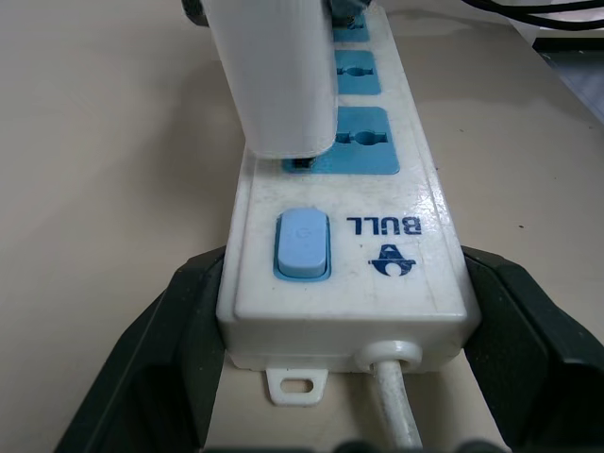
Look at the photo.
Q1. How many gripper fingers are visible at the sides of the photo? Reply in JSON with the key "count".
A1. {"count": 2}

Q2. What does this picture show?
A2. A close view of a white power strip on a pale surface, with a white plug or adapter in one of its blue sockets and black gripper fingers on either side.

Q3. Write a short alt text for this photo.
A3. A white power strip with blue sockets held between two black gripper fingers.

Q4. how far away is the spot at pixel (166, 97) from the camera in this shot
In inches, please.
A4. about 7.2 in

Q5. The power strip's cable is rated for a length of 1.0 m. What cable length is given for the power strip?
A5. 1.0 m

